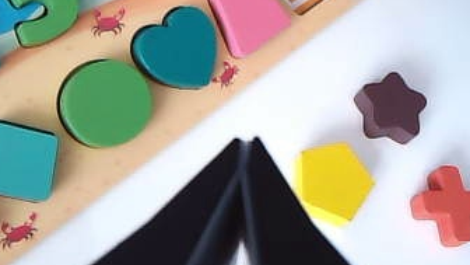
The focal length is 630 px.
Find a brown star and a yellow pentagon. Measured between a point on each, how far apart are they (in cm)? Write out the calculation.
Brown star: pixel (390, 107), depth ≈ 30.3 cm
Yellow pentagon: pixel (332, 182), depth ≈ 27.5 cm
Gap across the image ≈ 4.3 cm
Depth gap = 30.3 - 27.5 = 2.8 cm
Straight-line distance = sqrt(gap across the image^2 + depth gap^2) = sqrt(4.3^2 + 2.8^2) = 5.1 cm
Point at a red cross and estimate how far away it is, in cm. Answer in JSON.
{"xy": [453, 205], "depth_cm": 30.2}
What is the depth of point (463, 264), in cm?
31.6
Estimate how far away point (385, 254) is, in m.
0.30
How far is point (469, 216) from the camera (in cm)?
30.2
